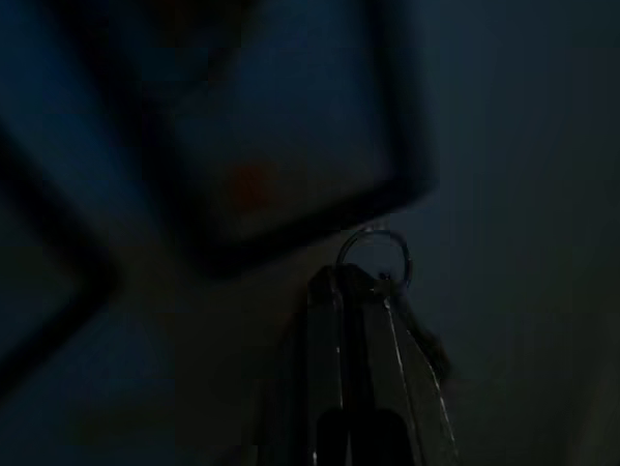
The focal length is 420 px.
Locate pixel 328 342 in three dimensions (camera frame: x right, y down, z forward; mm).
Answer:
(3, 21, 80)

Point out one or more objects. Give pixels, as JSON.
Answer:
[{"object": "key ring", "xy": [373, 260]}]

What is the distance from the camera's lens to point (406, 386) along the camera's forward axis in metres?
0.071

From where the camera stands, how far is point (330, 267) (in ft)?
0.334

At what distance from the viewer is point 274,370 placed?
0.076m

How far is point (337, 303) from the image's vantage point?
8.8 cm

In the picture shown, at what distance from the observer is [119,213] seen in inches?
3.87

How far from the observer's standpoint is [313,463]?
2.47 inches

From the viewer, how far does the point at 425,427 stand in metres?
0.066

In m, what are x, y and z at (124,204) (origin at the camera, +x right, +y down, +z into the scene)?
(-0.044, -0.007, 0.098)

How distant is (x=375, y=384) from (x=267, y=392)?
19 mm

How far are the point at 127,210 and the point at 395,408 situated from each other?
74 millimetres

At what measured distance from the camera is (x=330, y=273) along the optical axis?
0.324 feet
